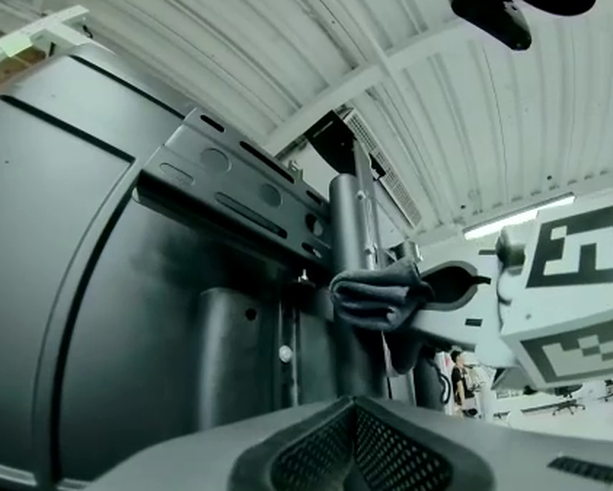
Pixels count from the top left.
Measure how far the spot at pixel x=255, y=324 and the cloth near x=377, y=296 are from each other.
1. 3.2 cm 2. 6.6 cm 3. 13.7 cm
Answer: 3.
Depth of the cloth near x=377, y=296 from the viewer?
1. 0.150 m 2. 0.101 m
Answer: 1.
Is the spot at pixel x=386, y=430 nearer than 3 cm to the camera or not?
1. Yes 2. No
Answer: 2.
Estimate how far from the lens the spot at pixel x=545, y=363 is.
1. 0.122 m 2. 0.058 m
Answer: 2.
